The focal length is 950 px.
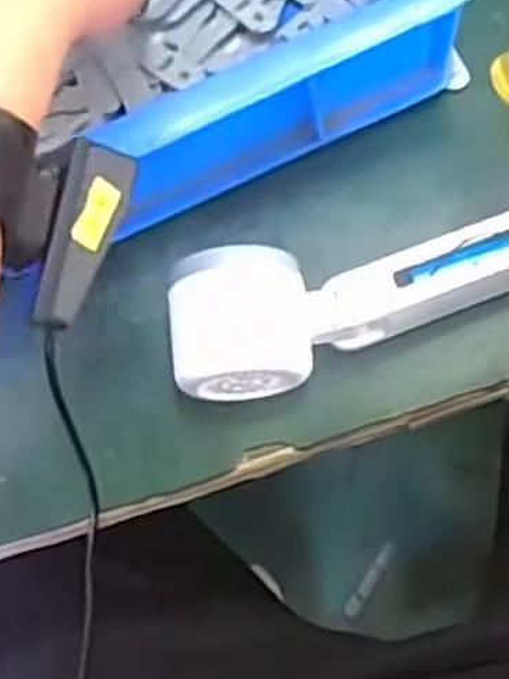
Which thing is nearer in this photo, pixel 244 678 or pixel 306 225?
pixel 306 225

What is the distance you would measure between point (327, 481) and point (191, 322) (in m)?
0.78

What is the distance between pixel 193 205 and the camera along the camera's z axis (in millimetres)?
454

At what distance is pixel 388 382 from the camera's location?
17.29 inches

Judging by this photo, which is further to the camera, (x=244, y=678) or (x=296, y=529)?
(x=296, y=529)

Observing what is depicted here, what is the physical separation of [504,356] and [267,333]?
108mm

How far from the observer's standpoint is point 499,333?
43.1 cm

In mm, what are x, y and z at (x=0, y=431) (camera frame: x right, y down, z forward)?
(-115, 42, 452)

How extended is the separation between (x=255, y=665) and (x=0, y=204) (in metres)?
0.31

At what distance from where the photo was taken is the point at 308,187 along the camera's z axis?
46.6cm

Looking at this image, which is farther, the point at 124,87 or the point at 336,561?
the point at 336,561

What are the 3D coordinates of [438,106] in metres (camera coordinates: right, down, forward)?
(0.092, -0.117, 0.468)

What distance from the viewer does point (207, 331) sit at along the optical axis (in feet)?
1.33

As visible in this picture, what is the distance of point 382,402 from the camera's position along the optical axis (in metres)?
0.43

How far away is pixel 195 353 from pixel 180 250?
2.98 inches

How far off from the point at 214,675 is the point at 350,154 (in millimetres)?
280

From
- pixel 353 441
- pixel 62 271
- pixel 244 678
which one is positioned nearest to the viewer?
pixel 62 271

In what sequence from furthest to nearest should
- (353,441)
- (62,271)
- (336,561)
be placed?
(336,561), (353,441), (62,271)

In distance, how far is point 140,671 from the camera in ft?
1.62

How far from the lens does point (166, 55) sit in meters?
0.47

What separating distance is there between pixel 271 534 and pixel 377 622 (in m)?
0.16

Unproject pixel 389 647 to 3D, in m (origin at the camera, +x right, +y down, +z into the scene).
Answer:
(0.080, 0.181, 0.565)

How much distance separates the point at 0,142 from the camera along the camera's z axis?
31.5cm
